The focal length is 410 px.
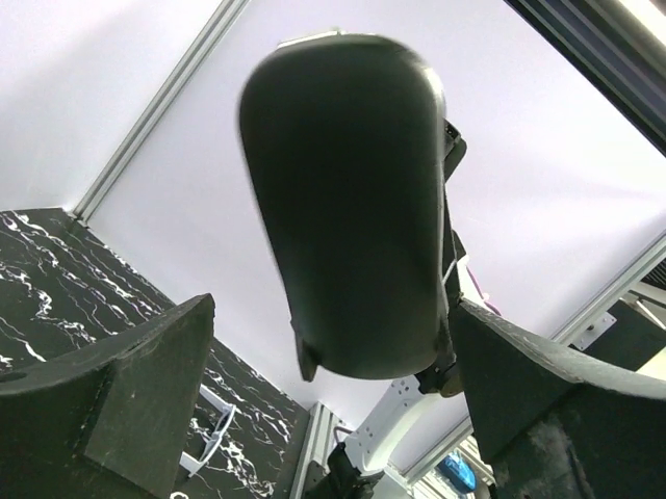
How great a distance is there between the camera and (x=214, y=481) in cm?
60.9

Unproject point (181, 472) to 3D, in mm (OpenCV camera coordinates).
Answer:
(-222, 318, 582)

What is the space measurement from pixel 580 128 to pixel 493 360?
923 mm

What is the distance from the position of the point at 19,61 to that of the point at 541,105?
92.0cm

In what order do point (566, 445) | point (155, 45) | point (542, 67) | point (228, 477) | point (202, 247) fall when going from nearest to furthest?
1. point (566, 445)
2. point (228, 477)
3. point (155, 45)
4. point (542, 67)
5. point (202, 247)

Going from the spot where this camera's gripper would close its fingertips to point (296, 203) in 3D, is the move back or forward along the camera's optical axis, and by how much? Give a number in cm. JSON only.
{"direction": "back", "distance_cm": 2.8}

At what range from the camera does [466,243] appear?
907 millimetres

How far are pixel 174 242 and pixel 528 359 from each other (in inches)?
38.32

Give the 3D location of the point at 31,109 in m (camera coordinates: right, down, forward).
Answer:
(-0.482, -0.229, 0.639)

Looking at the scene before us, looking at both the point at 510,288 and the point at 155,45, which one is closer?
the point at 155,45

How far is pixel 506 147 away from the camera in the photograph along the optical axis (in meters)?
0.866

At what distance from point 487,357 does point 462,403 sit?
0.970 meters

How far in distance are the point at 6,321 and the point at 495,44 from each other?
3.262 feet

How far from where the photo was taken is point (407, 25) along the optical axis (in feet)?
2.746

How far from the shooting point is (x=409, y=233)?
13.0cm

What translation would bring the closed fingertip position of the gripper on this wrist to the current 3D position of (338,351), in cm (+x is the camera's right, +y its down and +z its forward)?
(0.4, 2.1, 1.8)

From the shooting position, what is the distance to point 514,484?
96 millimetres

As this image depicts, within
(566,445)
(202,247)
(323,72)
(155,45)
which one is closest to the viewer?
(566,445)

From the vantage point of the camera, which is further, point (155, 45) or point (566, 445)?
point (155, 45)

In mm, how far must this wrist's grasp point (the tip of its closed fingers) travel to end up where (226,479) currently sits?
607

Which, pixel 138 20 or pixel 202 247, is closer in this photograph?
pixel 138 20

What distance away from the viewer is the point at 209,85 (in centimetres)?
90.0

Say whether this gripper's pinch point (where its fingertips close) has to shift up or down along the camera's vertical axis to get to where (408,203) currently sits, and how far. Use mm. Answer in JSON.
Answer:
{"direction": "up", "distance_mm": 34}

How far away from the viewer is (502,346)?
0.337 feet

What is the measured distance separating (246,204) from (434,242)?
84.4 centimetres

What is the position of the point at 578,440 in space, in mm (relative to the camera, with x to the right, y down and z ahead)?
(43, 33, 71)

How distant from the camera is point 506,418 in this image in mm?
100
